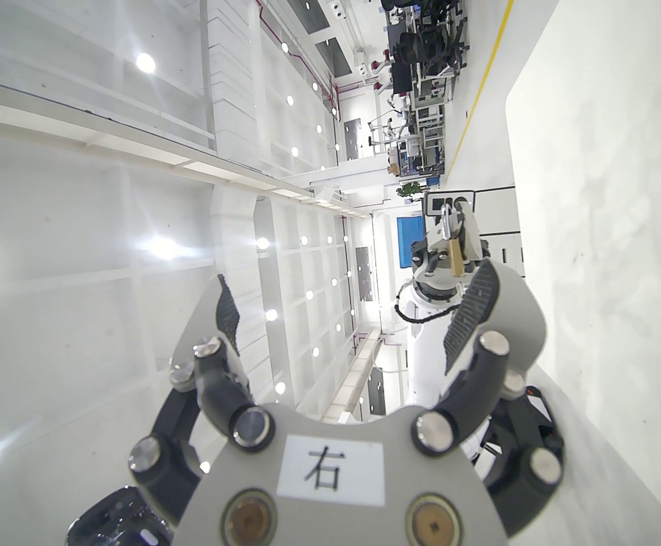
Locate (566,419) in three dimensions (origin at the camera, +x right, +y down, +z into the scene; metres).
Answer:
(1.380, 0.936, 1.338)

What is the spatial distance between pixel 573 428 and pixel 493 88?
3082mm

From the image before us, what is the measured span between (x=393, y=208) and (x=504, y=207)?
4.419 m

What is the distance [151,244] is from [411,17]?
4.989 m

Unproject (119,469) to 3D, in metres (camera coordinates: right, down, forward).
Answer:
(-2.218, 2.167, 2.261)

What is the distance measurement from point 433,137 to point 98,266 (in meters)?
6.146

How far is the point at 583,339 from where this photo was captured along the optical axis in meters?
0.345

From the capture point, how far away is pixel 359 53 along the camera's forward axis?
19.120 ft

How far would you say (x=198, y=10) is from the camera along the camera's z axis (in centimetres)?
329.6

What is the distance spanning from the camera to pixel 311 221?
217.75 inches

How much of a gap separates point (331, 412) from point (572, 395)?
5956mm

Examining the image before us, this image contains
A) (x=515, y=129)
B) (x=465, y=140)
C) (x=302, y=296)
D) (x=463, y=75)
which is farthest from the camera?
(x=302, y=296)

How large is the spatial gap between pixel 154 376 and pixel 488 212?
3.708 m

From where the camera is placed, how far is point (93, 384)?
6.980ft

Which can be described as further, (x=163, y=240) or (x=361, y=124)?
(x=361, y=124)

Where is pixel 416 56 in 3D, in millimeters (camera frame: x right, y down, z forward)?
(1309, -3190, 3710)

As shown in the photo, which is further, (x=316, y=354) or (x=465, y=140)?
(x=316, y=354)

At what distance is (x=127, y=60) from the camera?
2.464m

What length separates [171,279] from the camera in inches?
112.52

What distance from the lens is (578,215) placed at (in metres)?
0.328

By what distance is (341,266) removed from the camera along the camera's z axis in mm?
6388

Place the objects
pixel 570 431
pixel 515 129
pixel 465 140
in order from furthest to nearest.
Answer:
pixel 465 140, pixel 570 431, pixel 515 129

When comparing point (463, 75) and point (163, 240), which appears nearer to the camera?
point (163, 240)
